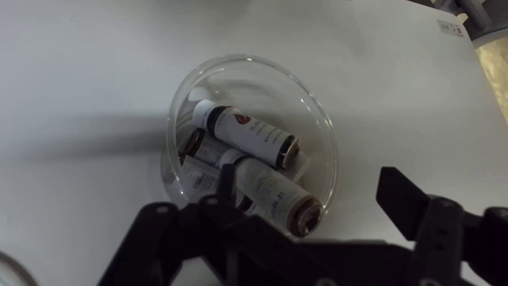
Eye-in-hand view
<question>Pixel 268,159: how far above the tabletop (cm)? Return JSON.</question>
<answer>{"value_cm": 6.0}</answer>
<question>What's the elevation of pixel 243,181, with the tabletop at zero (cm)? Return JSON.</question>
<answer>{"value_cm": 5.3}</answer>
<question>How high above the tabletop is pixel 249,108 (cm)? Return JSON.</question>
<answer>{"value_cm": 0.0}</answer>
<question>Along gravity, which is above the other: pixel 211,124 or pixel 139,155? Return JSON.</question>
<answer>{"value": "pixel 211,124"}</answer>
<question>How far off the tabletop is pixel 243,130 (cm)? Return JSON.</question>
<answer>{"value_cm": 5.6}</answer>
